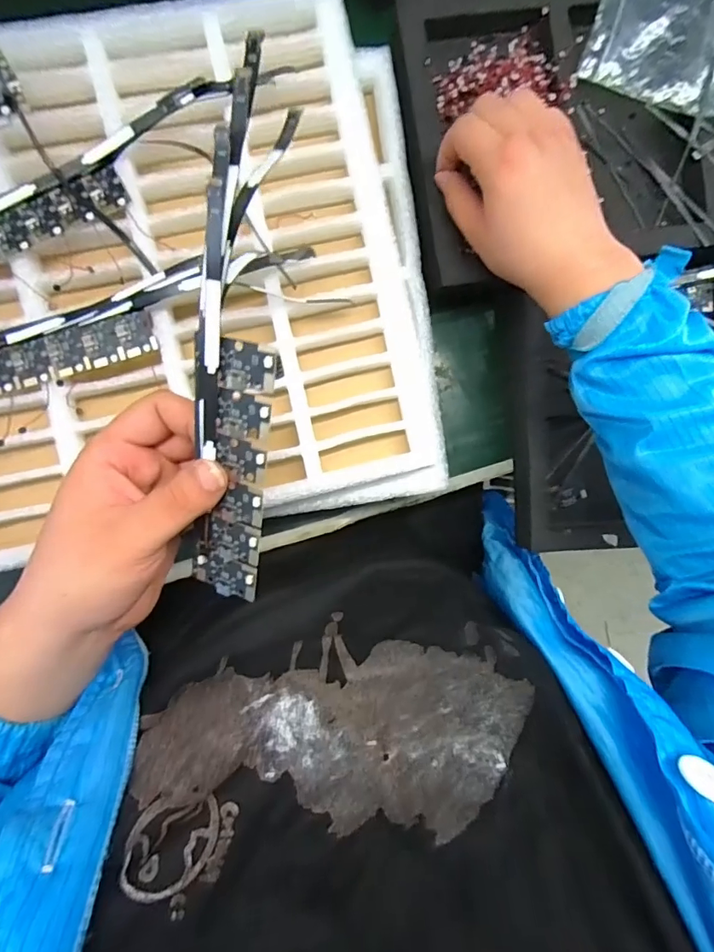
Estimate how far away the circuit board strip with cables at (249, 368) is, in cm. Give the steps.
Endpoints: (260, 32), (214, 587)
Actual size: about 26.0 cm
Size in pixels = sqrt((260 - 214)^2 + (587 - 32)^2) = 557 px
Focal length: about 470 px
Distance from the camera = focal length * actual size / size in pixels = 470 * 26.0 / 557 = 21.9 cm
